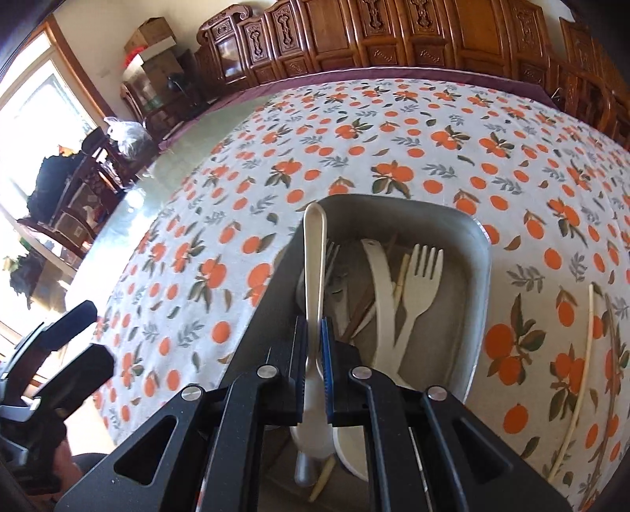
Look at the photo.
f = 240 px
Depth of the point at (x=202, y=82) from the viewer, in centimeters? 128.0cm from the camera.
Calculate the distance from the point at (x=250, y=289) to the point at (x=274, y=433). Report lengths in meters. Approximately 0.126m.
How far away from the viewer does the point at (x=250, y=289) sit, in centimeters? About 21.5cm from the camera.
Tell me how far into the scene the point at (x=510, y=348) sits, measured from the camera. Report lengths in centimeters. Roughly 12.0cm.
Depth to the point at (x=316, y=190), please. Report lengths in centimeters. I'd say 25.8cm.
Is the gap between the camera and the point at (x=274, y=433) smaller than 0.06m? no
